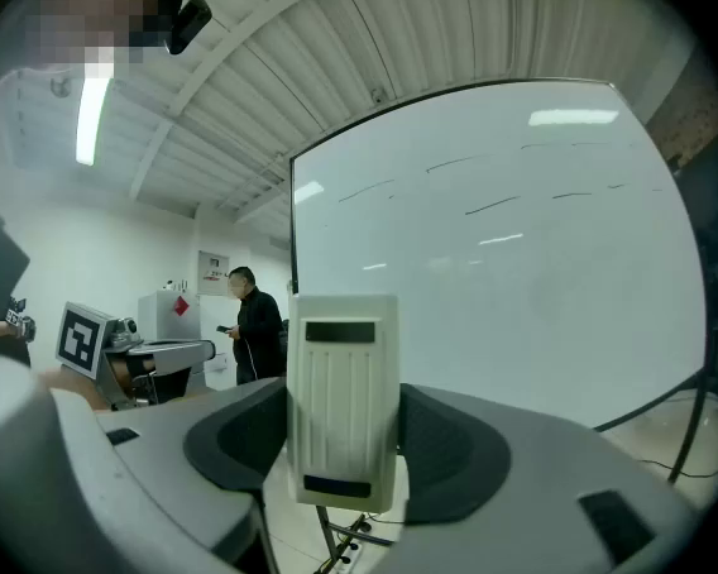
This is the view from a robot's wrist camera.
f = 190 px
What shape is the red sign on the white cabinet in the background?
A diamond
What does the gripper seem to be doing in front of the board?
Holding an object to wipe the whiteboard
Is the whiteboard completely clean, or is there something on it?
It isn't fully clean, as a few short dark marks are drawn on it.
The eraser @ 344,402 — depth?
Around 7.5 cm.
